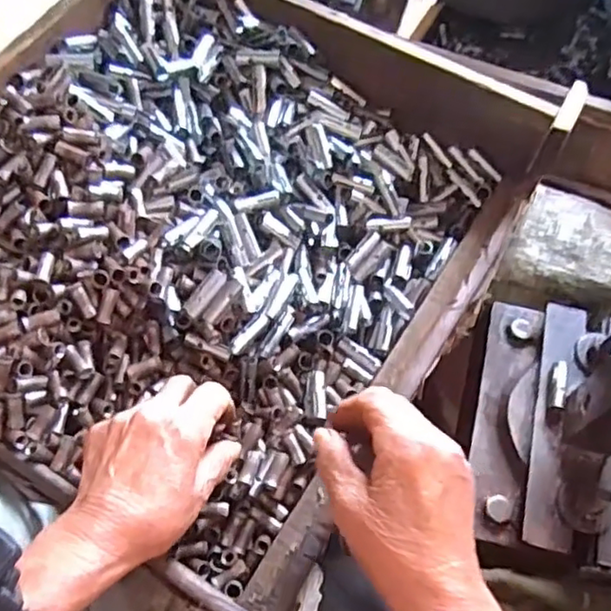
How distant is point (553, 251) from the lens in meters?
0.579

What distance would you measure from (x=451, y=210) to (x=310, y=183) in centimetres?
12.8

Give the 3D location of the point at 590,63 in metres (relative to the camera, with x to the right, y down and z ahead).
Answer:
(0.313, -0.262, 0.775)

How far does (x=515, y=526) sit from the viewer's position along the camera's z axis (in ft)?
1.480

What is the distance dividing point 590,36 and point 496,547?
61.0 cm

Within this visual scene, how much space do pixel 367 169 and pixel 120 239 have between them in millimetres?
214

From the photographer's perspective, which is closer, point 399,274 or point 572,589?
point 572,589

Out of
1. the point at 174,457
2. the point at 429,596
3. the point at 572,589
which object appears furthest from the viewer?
the point at 572,589

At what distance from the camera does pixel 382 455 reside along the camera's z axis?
321 mm

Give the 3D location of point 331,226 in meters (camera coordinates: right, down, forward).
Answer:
(0.019, -0.060, 0.515)

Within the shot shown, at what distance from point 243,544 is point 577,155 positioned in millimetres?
500

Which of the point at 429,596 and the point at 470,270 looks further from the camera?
the point at 470,270

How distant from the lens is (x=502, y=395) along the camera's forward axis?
0.512m

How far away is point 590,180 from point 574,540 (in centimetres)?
37.6

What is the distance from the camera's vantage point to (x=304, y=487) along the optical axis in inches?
16.68

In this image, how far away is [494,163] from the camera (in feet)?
1.853

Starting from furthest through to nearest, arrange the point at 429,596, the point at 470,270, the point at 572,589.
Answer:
the point at 470,270 → the point at 572,589 → the point at 429,596

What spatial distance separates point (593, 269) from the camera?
1.856 ft

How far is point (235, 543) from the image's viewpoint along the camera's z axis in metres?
0.411

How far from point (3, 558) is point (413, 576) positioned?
0.199 m

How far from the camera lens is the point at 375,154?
21.34 inches

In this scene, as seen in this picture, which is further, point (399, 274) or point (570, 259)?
point (570, 259)

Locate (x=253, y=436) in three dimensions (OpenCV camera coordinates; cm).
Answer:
(-3.7, 9.4, 43.3)
